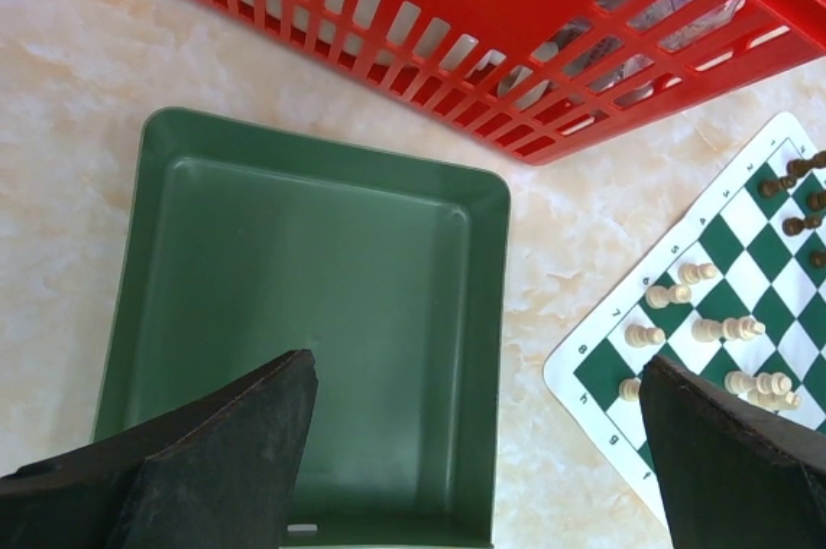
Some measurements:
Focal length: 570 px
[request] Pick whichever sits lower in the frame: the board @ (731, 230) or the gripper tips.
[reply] The gripper tips.
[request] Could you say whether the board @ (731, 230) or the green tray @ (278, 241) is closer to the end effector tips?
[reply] The green tray.
